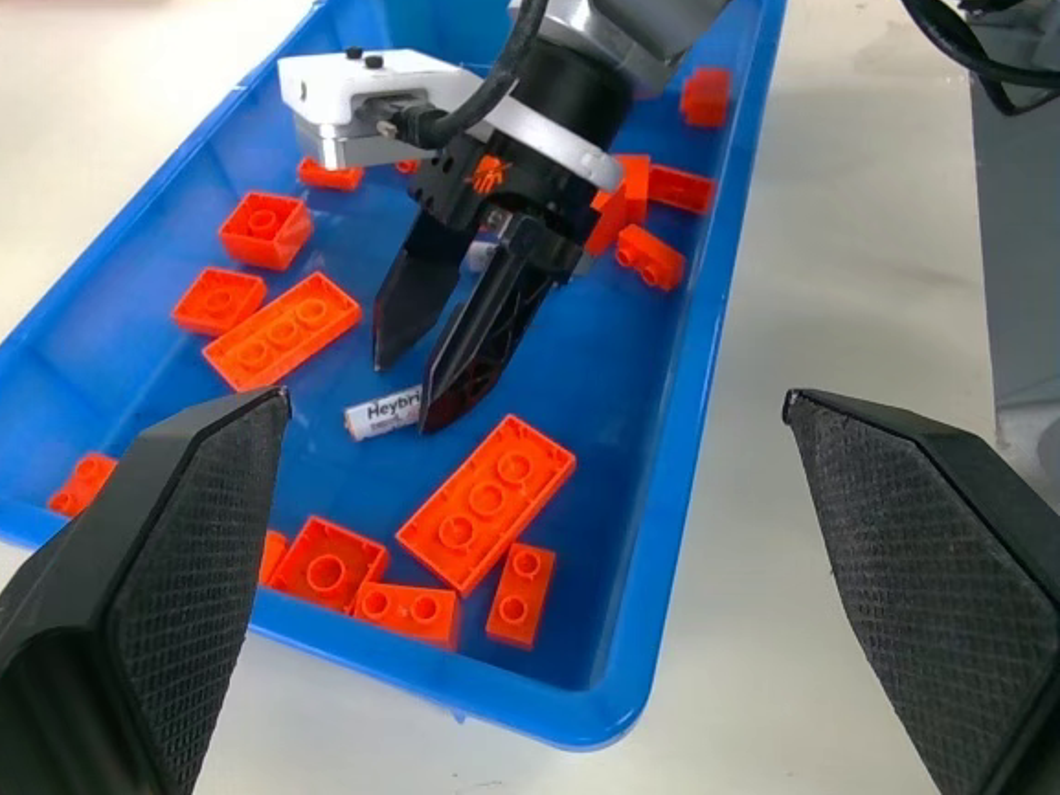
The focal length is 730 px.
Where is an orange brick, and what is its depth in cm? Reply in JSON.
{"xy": [465, 527], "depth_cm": 23.0}
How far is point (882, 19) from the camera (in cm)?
41.6
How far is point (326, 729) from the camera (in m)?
0.208
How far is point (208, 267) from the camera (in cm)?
30.7
